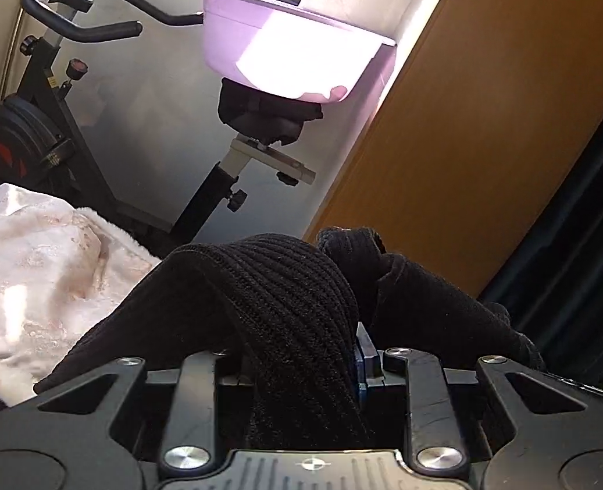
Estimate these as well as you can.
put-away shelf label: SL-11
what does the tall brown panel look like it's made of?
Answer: wood, or something with a wood finish
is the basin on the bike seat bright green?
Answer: no, it's light purple
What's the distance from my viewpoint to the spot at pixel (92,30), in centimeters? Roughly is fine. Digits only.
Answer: 64
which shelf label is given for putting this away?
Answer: SL-11
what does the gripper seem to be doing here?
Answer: it seems to be holding or moving a piece of dark clothing.
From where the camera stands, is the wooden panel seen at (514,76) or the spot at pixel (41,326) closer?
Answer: spot at pixel (41,326)
